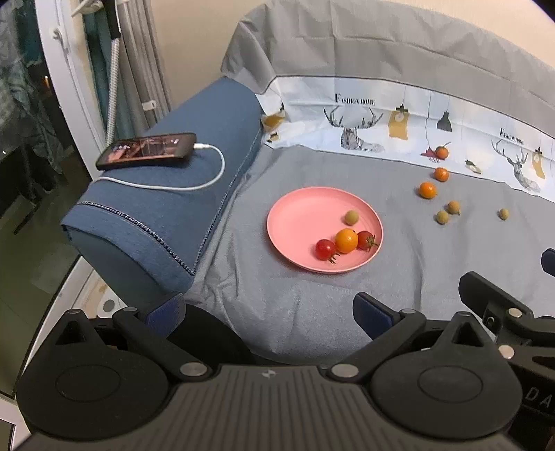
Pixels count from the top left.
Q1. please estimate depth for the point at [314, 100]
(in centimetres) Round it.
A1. about 69 centimetres

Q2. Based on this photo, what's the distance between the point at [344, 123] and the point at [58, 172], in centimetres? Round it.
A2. about 193 centimetres

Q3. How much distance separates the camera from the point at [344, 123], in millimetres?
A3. about 694 millimetres

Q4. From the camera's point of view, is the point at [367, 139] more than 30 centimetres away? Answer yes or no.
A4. yes

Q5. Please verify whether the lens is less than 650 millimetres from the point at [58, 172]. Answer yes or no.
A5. no

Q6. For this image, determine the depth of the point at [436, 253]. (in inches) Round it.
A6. about 15 inches

